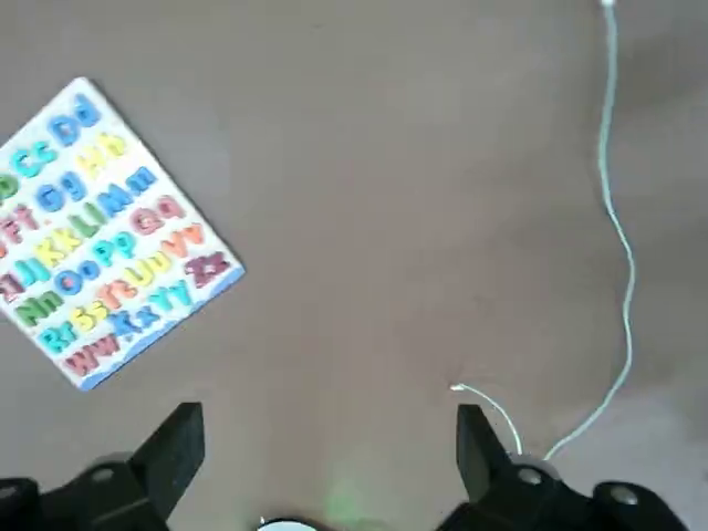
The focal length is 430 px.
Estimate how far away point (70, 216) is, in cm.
54.1
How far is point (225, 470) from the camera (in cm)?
64.6
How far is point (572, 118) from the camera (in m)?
0.523
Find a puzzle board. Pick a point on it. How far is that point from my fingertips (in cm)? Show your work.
Where the fingertips would meet: pixel (333, 410), depth ≈ 15.6 cm
Puzzle board: pixel (105, 232), depth ≈ 54.9 cm
Forward = object depth - fingertip depth = 54.9 - 15.6 = 39.3 cm
Right of the fingertips ≈ -31.4 cm
Down from the fingertips ≈ -10.1 cm
Total distance = √(forward² + right² + down²) = √(39.3² + (-31.4)² + (-10.1)²) = 51.3 cm
